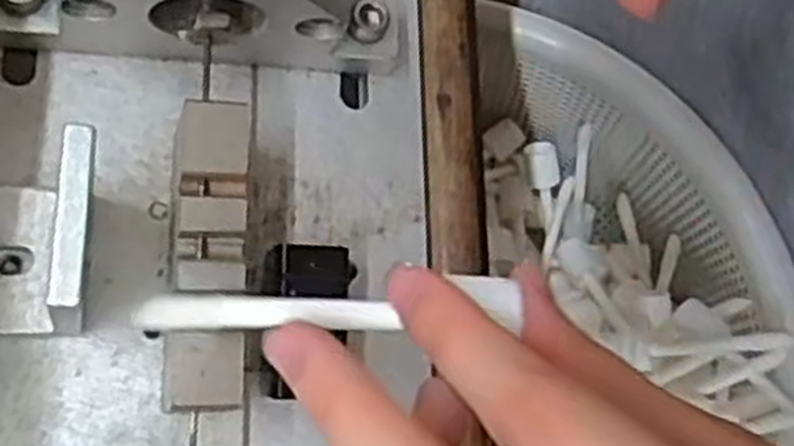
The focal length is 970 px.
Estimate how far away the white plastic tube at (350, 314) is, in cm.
20.8
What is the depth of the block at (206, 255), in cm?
22.0
